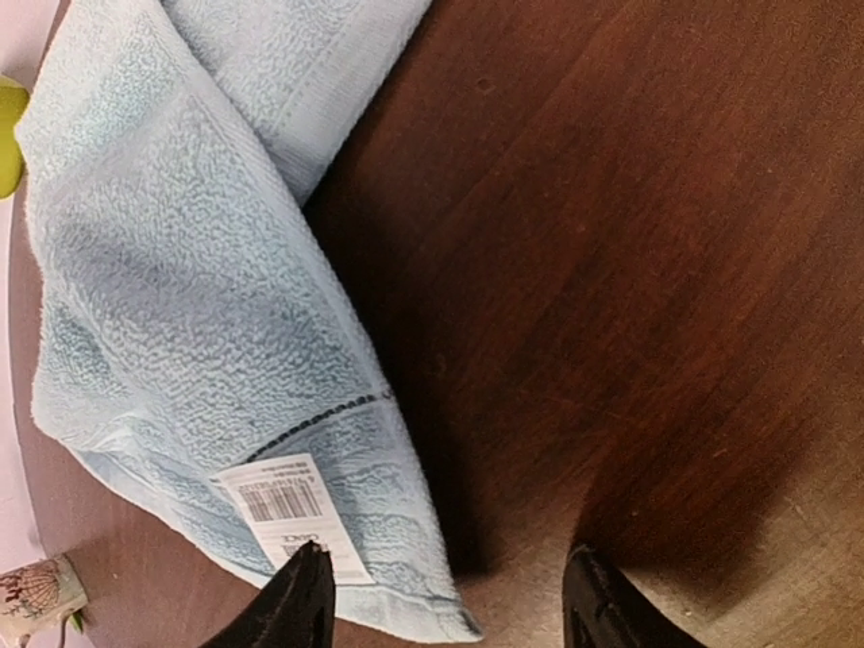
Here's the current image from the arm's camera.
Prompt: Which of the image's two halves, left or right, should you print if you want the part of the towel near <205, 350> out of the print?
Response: right

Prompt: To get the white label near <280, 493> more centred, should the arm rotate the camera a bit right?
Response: no

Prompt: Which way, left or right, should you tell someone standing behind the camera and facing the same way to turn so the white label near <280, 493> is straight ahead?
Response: left

